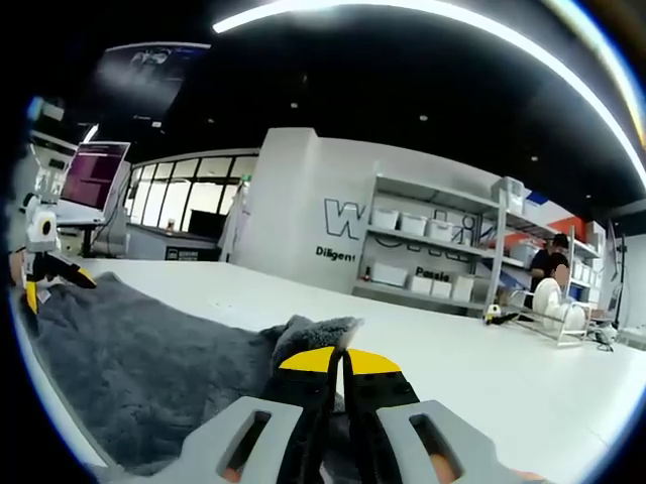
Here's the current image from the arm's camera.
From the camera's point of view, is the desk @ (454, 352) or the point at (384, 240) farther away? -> The point at (384, 240)
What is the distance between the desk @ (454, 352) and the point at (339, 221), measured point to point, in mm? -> Approx. 2439 mm
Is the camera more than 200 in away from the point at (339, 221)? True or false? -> False
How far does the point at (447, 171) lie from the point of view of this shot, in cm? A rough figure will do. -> Approx. 258 cm
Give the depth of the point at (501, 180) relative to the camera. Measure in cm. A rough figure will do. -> Approx. 200 cm
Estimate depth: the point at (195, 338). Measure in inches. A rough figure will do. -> Approx. 10 in
